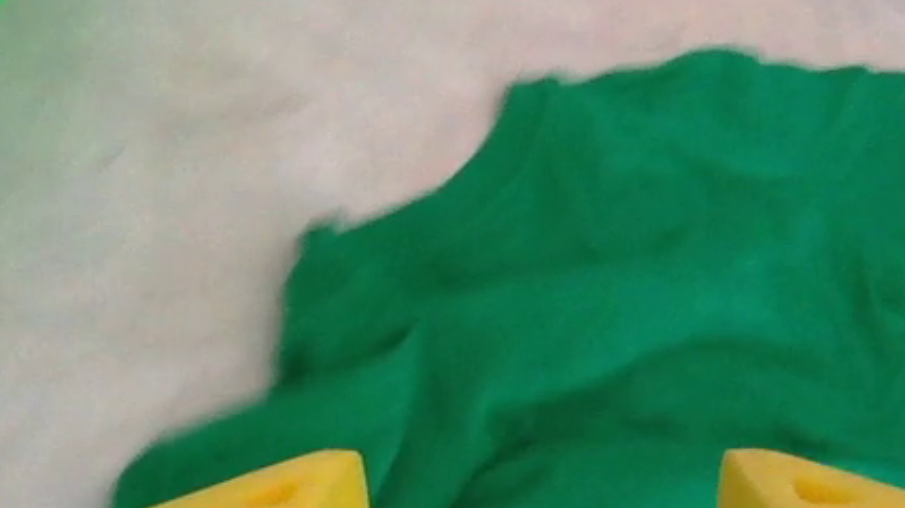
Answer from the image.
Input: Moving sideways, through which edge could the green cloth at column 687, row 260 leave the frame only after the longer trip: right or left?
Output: left
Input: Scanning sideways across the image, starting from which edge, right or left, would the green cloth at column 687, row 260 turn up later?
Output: left
